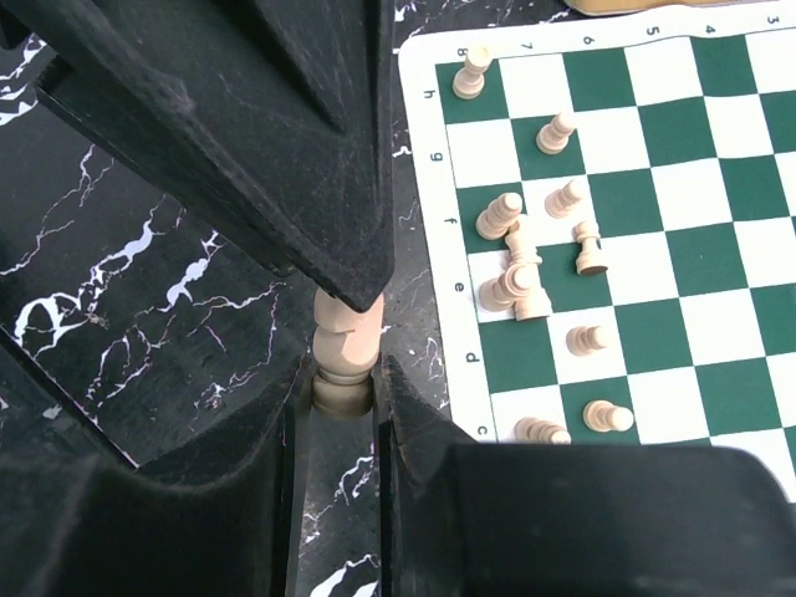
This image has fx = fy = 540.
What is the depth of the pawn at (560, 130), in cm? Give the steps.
Actual span ≈ 2.5 cm
Endpoints: (540, 149), (574, 118)
Span in pixels = √((574 − 540)² + (149 − 118)²) = 46 px
Distance = focal length × actual span ÷ span in pixels = 540 × 2.5 ÷ 46 = 29.3 cm
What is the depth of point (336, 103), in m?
0.097
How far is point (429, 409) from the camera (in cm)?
10.3
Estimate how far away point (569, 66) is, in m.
0.306
